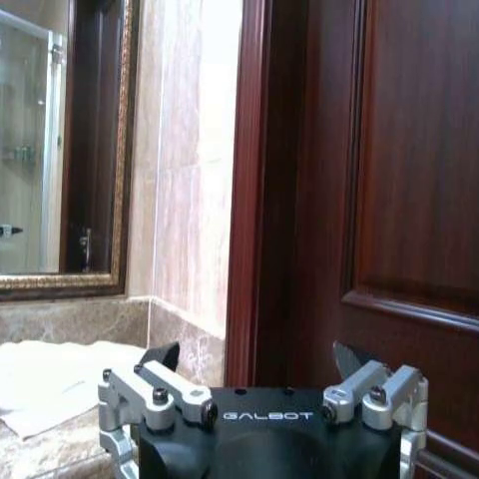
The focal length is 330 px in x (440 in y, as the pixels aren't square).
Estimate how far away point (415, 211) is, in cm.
50.7
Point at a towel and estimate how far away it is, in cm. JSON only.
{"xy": [36, 384], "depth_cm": 62.6}
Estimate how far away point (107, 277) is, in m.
0.852
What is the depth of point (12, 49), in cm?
207.8
